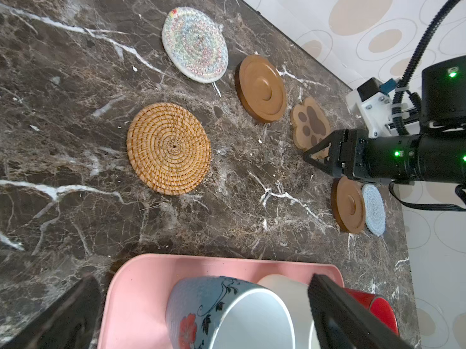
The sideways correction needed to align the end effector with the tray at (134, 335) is 2.5 in to the left.
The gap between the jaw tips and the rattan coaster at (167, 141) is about 7.3 in.
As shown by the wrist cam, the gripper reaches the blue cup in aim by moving down.
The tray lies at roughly 7.9 in from the camera.
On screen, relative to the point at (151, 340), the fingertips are higher.
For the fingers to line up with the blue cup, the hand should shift 1.7 in to the right.
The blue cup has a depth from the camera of 7.5 in.
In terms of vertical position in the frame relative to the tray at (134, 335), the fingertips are further up.
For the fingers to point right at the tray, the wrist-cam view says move down.
